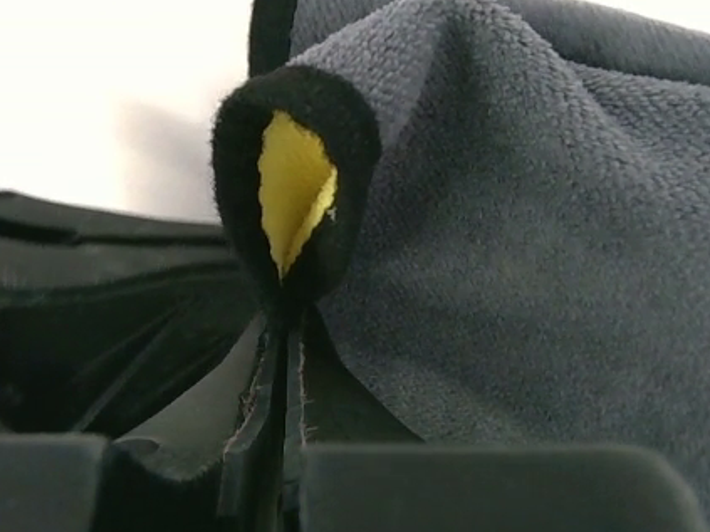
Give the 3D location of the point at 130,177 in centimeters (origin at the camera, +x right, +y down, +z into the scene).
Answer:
(-7.5, -3.0, 21.7)

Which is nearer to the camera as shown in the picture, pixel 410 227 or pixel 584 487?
pixel 584 487

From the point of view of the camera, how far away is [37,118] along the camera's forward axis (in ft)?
0.752

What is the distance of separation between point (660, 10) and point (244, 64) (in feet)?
0.330

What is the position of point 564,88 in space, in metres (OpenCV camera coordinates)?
(0.036, -0.031, 0.116)

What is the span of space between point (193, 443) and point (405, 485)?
0.047 metres

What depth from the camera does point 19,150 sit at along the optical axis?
0.795 ft

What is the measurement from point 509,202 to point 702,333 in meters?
0.041

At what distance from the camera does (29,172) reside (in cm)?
24.5

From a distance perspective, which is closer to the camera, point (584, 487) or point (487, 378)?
point (584, 487)

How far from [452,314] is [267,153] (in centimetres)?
5.6

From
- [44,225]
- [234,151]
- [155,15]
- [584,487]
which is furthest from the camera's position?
[155,15]

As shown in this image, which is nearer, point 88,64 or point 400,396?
point 400,396

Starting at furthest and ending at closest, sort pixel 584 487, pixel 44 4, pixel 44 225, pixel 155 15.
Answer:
pixel 44 4
pixel 155 15
pixel 44 225
pixel 584 487

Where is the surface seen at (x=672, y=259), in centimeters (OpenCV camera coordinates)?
(5.5, -0.1, 11.9)

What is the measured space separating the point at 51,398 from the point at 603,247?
0.113 meters

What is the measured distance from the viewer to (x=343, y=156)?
10.2cm

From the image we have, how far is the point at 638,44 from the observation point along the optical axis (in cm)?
11.9

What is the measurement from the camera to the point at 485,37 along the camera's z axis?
0.117 meters

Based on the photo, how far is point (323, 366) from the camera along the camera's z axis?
0.105 meters

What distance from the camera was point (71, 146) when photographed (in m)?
0.226

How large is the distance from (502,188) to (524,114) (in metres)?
0.016

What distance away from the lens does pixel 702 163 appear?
115 millimetres
